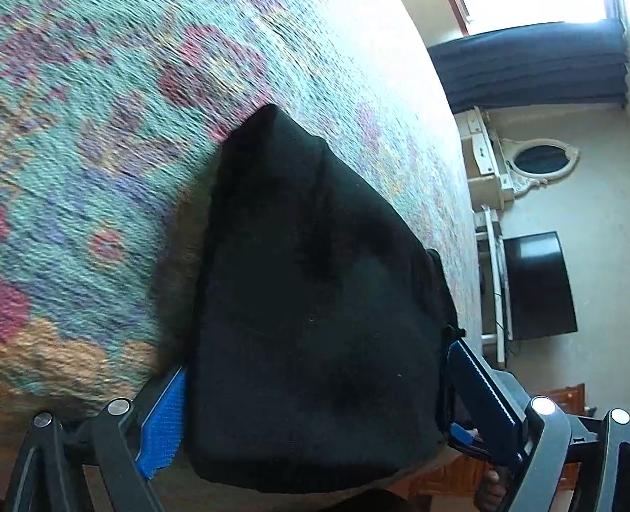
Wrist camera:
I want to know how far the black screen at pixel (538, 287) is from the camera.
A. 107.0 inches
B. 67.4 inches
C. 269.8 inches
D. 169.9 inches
B. 67.4 inches
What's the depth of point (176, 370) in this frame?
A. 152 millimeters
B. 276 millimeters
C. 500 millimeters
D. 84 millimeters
D. 84 millimeters
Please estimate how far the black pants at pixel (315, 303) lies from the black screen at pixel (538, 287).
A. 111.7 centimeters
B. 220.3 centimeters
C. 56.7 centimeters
B. 220.3 centimeters
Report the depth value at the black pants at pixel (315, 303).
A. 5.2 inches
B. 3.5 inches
A. 5.2 inches
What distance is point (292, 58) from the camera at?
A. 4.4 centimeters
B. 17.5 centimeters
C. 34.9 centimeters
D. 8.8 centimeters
B. 17.5 centimeters
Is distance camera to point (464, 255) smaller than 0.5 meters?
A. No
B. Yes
A. No
